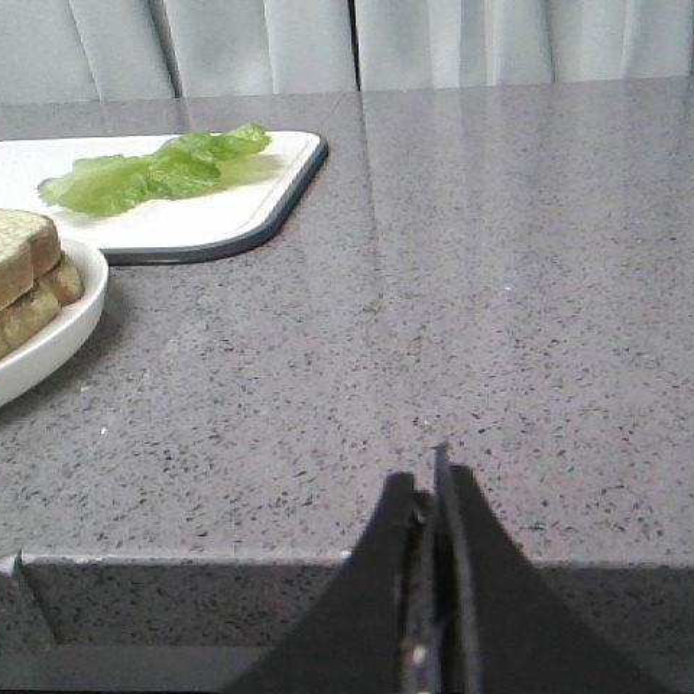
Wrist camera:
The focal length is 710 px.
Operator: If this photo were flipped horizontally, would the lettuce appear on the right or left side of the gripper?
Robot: Right
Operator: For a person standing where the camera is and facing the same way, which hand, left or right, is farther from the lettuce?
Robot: Right
